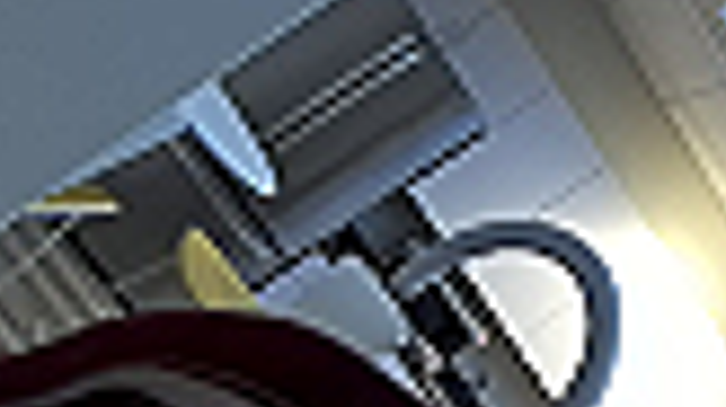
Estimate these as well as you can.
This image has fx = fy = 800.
Where along the depth axis is the spot at x=199, y=13, counting from the camera?
Answer: 0.446 m.
Estimate the camera's range to the spot at x=190, y=75.
Answer: The camera is 0.460 m from the spot at x=190, y=75.
If I'm looking through this camera, how far away is the spot at x=57, y=172?
Answer: The camera is 0.479 m from the spot at x=57, y=172.
I'd like the distance from the camera to the spot at x=22, y=154.
Answer: Maybe 0.470 m.
how far is the spot at x=101, y=4 from the spot at x=57, y=172 in real life
Answer: ~0.100 m
Work out how far the spot at x=66, y=13 is from the camera's viewpoint.
Answer: Roughly 0.439 m.
